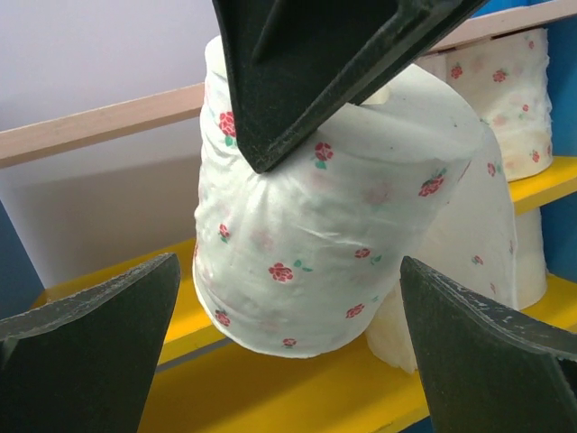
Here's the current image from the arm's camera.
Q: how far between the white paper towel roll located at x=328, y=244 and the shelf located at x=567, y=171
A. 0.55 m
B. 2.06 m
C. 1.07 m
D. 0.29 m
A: D. 0.29 m
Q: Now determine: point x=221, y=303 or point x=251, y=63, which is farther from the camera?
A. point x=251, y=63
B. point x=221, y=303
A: B. point x=221, y=303
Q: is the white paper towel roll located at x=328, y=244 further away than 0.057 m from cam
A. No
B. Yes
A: B. Yes
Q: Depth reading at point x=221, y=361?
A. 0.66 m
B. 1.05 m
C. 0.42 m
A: C. 0.42 m
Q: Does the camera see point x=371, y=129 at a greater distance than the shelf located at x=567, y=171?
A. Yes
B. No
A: B. No
